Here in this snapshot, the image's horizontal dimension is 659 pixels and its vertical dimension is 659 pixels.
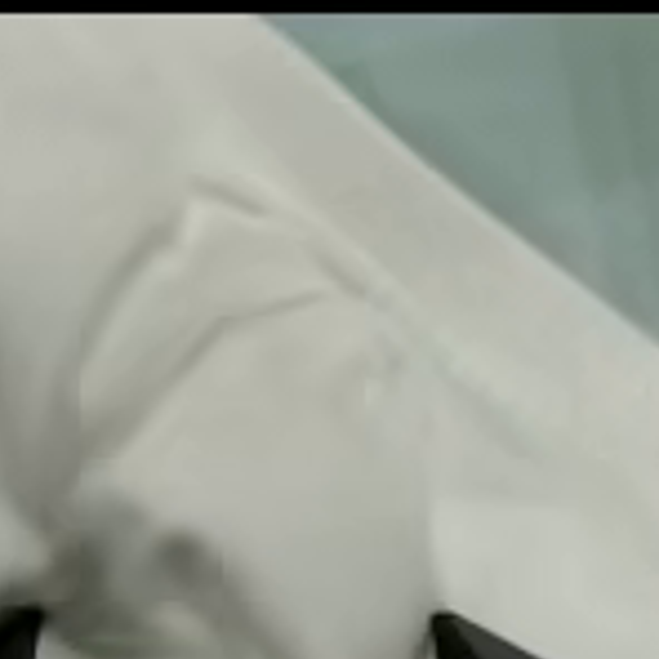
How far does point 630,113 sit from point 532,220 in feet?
0.11

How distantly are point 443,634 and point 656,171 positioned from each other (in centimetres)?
13.4

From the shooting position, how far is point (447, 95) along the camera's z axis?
247 mm

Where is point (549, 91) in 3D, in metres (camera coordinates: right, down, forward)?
(0.051, -0.055, 0.254)

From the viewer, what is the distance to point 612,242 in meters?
0.26

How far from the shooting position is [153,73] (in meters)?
0.21

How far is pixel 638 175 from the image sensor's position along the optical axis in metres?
0.26

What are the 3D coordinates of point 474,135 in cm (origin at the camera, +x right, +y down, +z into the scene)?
(3.3, -4.5, 24.9)

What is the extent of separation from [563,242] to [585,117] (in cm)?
2.9

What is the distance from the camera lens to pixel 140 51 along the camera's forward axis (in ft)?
0.69

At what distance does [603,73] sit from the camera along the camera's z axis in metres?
0.26

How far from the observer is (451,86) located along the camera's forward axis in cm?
24.7

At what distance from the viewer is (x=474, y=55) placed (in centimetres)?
24.7

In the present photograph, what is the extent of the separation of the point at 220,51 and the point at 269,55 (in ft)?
0.04

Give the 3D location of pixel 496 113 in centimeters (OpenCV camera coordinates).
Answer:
(3.8, -5.0, 25.0)

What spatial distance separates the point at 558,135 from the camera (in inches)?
10.05

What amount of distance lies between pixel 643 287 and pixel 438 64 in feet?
0.25
